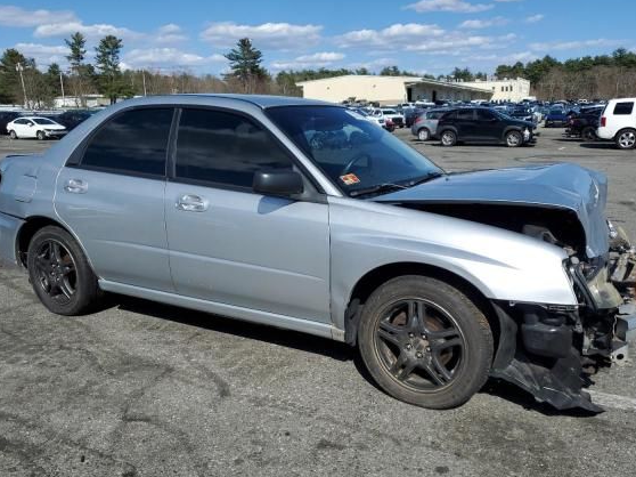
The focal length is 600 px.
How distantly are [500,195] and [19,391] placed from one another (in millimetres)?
3024

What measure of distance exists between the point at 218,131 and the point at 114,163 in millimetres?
923

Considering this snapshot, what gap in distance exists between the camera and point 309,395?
3495 mm

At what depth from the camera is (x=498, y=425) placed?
3.14 metres

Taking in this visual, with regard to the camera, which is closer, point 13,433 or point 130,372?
point 13,433

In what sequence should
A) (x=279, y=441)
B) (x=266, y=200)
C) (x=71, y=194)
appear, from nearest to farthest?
(x=279, y=441) < (x=266, y=200) < (x=71, y=194)

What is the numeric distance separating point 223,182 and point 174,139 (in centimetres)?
56

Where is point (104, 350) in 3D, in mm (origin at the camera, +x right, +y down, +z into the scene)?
(-1481, 778, 4168)

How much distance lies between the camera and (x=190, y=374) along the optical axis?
3781 millimetres

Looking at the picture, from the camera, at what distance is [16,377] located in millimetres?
3794

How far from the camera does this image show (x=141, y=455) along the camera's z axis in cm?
290

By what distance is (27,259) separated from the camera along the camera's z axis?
192 inches

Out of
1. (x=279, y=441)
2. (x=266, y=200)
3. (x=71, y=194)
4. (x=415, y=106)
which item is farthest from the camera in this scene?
(x=415, y=106)

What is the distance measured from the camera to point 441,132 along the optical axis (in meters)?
27.1

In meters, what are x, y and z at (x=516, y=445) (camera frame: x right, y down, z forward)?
(0.98, 1.02, 2.95)

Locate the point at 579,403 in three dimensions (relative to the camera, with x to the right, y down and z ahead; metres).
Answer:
(1.32, 0.83, 3.00)

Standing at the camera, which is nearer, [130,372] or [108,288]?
[130,372]

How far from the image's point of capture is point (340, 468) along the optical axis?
2.78m

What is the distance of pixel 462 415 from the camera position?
10.6 ft

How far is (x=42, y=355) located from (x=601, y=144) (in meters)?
26.0

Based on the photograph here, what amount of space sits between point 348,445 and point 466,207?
1.41 m

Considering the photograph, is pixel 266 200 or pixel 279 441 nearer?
pixel 279 441

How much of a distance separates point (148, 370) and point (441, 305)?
195cm
